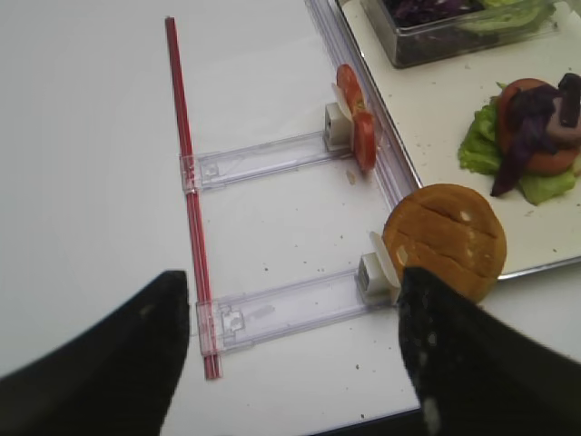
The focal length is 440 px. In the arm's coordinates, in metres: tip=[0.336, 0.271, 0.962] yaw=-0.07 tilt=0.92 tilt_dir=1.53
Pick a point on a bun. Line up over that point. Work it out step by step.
Bun: pixel (445, 229)
Going straight down, the gripper lands at: (305, 398)
Offset right in the image: about 0.096 m
Offset up in the image: about 0.094 m
Image right, in the arm's axes = (cos(yaw), sin(yaw)) = (cos(-0.07), sin(-0.07)) = (0.998, -0.070)
Image up, in the arm's axes = (-sin(yaw), cos(yaw)) = (0.070, 0.998)
Move = offset right * image right + offset up * image up = 0.096 * (0.998, -0.070) + 0.094 * (0.070, 0.998) = (0.102, 0.087) m
Target = tip + move = (0.336, 0.271) + (0.102, 0.087) = (0.438, 0.358) m
Length of the move = sqrt(0.102^2 + 0.087^2) = 0.134 m
Lined up before moving (within 0.02 m)? 0.134 >= 0.02, so no
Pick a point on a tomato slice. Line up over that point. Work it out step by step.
Tomato slice: pixel (364, 133)
Going straight down, the gripper lands at: (305, 398)
Offset right in the image: about 0.051 m
Offset up in the image: about 0.177 m
Image right, in the arm's axes = (cos(yaw), sin(yaw)) = (cos(-0.07), sin(-0.07)) = (0.998, -0.070)
Image up, in the arm's axes = (-sin(yaw), cos(yaw)) = (0.070, 0.998)
Move = offset right * image right + offset up * image up = 0.051 * (0.998, -0.070) + 0.177 * (0.070, 0.998) = (0.063, 0.173) m
Target = tip + move = (0.336, 0.271) + (0.063, 0.173) = (0.399, 0.444) m
Length of the move = sqrt(0.063^2 + 0.173^2) = 0.184 m
Lined up before moving (within 0.02 m)? 0.184 >= 0.02, so no
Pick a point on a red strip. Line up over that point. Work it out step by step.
Red strip: pixel (212, 368)
Going straight down, the gripper lands at: (305, 398)
Offset right in the image: about -0.064 m
Offset up in the image: about 0.021 m
Image right, in the arm's axes = (cos(yaw), sin(yaw)) = (cos(-0.07), sin(-0.07)) = (0.998, -0.070)
Image up, in the arm's axes = (-sin(yaw), cos(yaw)) = (0.070, 0.998)
Move = offset right * image right + offset up * image up = -0.064 * (0.998, -0.070) + 0.021 * (0.070, 0.998) = (-0.062, 0.025) m
Target = tip + move = (0.336, 0.271) + (-0.062, 0.025) = (0.274, 0.296) m
Length of the move = sqrt((-0.062)^2 + 0.025^2) = 0.067 m
Lined up before moving (within 0.02 m)? 0.067 >= 0.02, so no
